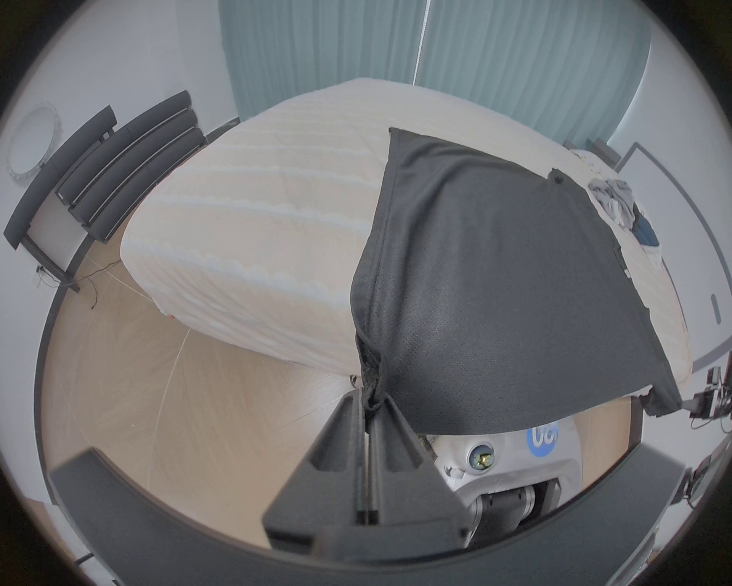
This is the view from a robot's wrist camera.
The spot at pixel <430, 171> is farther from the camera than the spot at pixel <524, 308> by 9.8 centimetres.
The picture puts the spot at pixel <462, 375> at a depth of 13.0 centimetres.
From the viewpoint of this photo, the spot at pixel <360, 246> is 17.7 centimetres away.
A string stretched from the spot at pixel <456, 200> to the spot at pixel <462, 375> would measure 19.4 centimetres.
